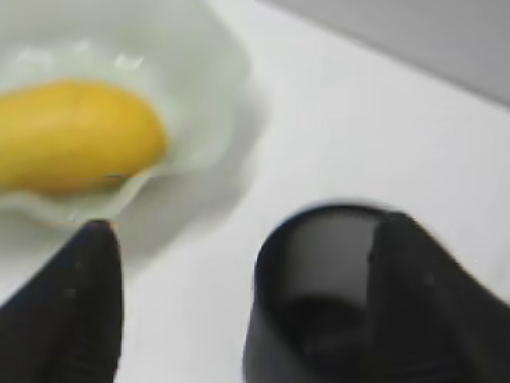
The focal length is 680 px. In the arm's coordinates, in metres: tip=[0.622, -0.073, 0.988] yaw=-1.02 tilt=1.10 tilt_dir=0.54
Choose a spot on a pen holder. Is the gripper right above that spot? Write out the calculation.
Pen holder: at (317, 322)
Spot straight below the gripper: below the picture
Gap right in the picture: about 0.041 m
Gap up in the picture: about 0.074 m
Picture right, in the arm's axes = (cos(yaw), sin(yaw)) = (cos(-1.02), sin(-1.02)) = (0.523, -0.852)
Picture up, in the arm's axes = (-sin(yaw), cos(yaw)) = (0.852, 0.523)
Move = gap right * picture right + gap up * picture up = 0.041 * (0.523, -0.852) + 0.074 * (0.852, 0.523) = (0.084, 0.004) m
New position = tip + move = (0.622, -0.073) + (0.084, 0.004) = (0.706, -0.069) m
Length of the move = sqrt(0.084^2 + 0.004^2) = 0.084 m
Lined up (within 0.02 m)? 0.084 >= 0.02, so no
